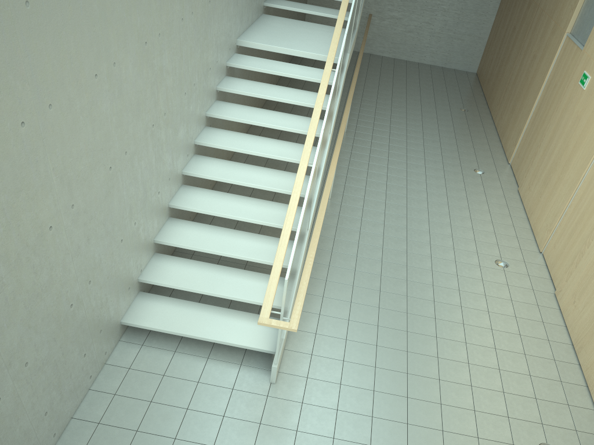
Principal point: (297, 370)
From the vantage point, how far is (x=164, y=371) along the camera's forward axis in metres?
4.54

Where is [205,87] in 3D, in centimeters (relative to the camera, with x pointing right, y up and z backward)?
(-109, 334, -582)

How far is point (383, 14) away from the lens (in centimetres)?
1251

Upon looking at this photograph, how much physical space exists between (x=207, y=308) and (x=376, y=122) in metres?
6.77

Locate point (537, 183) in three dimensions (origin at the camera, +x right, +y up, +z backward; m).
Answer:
(3.64, 2.83, -7.46)

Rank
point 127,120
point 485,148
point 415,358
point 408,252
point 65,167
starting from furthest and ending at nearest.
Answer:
point 485,148 → point 408,252 → point 415,358 → point 127,120 → point 65,167

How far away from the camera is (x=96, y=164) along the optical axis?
12.0 ft

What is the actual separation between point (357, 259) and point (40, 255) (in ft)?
12.9

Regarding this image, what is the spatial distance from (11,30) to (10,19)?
0.05 m

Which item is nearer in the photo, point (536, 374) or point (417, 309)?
point (536, 374)

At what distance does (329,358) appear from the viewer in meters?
4.91

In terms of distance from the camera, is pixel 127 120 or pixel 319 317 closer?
pixel 127 120

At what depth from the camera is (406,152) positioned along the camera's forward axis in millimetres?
8801

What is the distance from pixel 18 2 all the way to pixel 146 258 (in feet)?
8.52

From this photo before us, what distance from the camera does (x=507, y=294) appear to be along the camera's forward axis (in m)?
6.08

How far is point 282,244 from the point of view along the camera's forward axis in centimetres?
426

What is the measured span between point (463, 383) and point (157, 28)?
4.25 meters

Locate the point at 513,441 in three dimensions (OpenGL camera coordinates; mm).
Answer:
(1962, -647, -4463)

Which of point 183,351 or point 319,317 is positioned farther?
point 319,317

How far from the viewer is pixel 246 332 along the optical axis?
15.7 ft

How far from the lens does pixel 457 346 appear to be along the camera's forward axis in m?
5.29

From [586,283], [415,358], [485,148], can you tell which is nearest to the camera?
[415,358]

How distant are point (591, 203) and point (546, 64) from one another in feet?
12.6
